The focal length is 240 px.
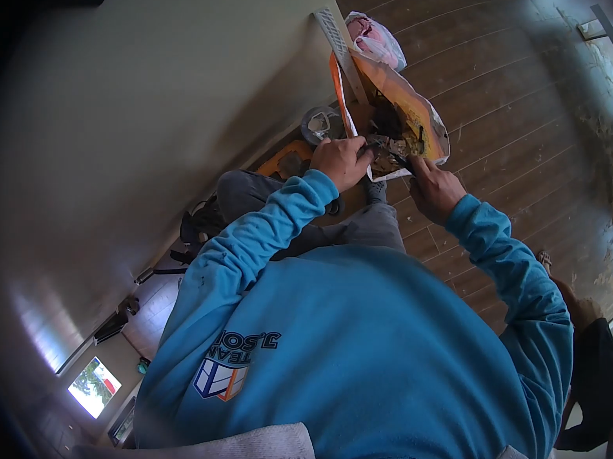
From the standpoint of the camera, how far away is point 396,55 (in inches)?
32.11

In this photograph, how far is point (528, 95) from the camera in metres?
0.768

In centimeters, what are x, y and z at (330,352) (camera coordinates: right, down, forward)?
(1.9, 11.3, 19.9)

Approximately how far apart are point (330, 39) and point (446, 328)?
62.4 cm

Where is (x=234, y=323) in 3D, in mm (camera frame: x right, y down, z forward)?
(-81, 102, 241)

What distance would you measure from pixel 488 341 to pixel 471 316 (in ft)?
0.154

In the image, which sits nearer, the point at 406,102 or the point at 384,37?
the point at 406,102

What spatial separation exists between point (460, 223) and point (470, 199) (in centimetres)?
4.5

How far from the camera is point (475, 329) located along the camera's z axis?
0.688 feet

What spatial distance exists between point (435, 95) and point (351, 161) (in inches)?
39.77

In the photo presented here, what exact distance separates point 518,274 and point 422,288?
5.81 inches

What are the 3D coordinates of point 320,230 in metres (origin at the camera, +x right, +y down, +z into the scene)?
(0.037, 0.003, 0.622)

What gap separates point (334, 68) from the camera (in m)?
0.502

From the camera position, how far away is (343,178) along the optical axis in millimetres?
354

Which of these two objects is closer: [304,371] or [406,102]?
[304,371]

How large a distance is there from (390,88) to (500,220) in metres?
0.550

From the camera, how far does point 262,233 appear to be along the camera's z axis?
325 mm

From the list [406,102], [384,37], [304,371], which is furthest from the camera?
[384,37]

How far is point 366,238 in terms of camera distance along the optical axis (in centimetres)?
57.9

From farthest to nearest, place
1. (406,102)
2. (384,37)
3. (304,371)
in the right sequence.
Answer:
(384,37), (406,102), (304,371)

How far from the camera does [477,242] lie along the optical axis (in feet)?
0.917

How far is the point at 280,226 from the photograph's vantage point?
33.7cm
